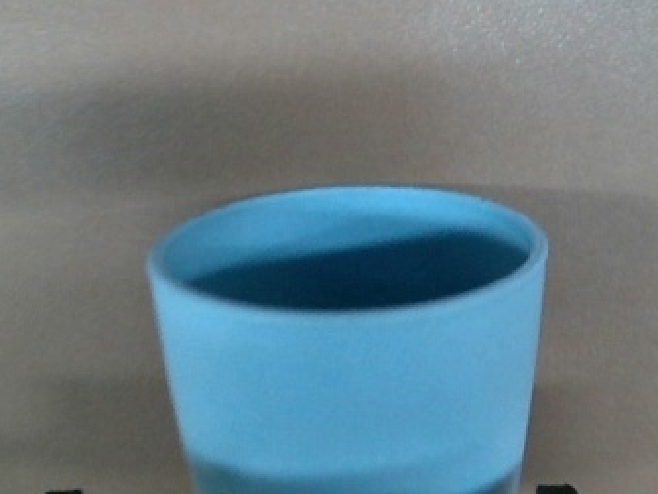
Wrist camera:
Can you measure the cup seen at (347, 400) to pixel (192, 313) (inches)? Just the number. 1.3
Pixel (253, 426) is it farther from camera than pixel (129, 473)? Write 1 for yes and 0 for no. 0
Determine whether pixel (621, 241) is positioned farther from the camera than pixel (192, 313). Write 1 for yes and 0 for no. 1
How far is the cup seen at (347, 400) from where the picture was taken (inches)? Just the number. 5.3
